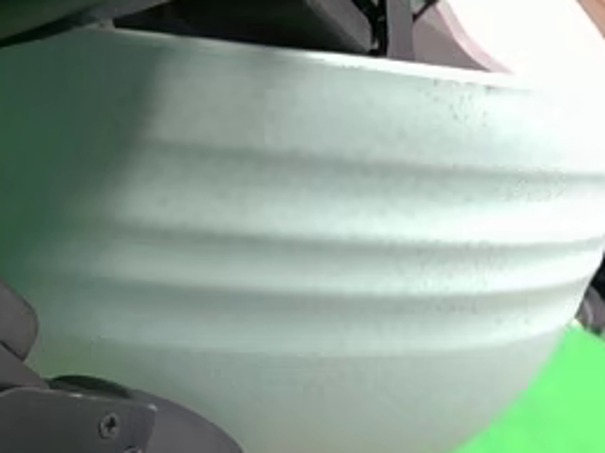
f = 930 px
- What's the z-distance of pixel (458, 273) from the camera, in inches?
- I'd estimate 6 in.
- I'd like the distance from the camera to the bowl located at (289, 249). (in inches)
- The bowl located at (289, 249) sits about 5 in away.
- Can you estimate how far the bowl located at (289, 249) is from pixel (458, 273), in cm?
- They're about 3 cm apart.
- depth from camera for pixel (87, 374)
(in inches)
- Pixel (87, 374) sits about 6 in away.
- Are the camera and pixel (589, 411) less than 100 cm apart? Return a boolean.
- True
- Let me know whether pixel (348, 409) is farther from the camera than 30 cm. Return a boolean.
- False
